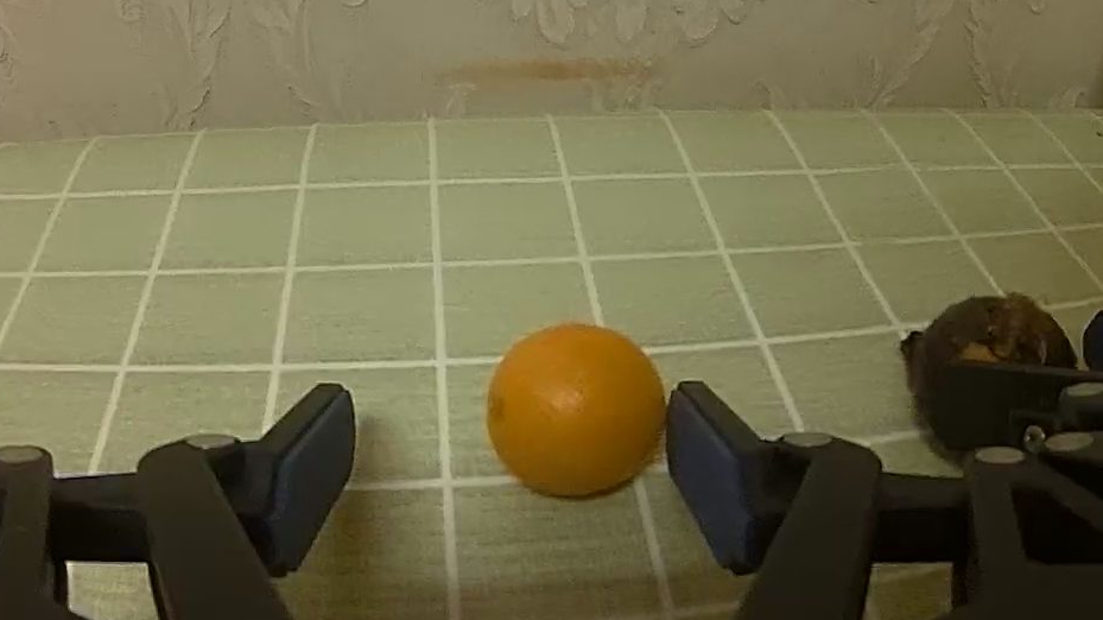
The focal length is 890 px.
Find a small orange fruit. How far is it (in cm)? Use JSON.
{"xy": [576, 407], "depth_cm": 15.3}
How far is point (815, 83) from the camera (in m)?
0.321
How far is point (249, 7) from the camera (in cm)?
28.4
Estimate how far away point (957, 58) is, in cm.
32.1
